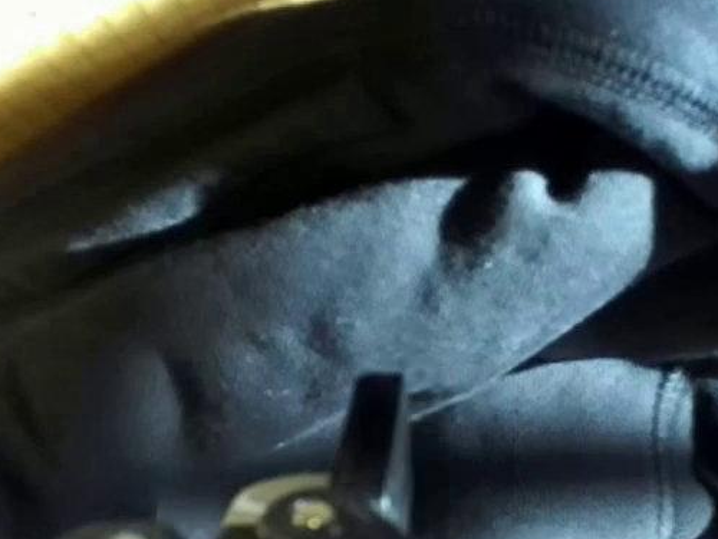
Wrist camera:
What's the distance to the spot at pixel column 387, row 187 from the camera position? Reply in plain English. About 0.207 m.
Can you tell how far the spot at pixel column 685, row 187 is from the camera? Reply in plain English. Approximately 0.198 m.
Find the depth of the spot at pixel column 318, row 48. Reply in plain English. It's 0.199 m away.
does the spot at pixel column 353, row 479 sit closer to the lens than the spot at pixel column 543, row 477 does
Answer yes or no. Yes.
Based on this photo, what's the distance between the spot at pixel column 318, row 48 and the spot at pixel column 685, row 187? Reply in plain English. 0.074 m or so.
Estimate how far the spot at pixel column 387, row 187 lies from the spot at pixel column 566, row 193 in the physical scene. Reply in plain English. Straight line: 0.035 m.
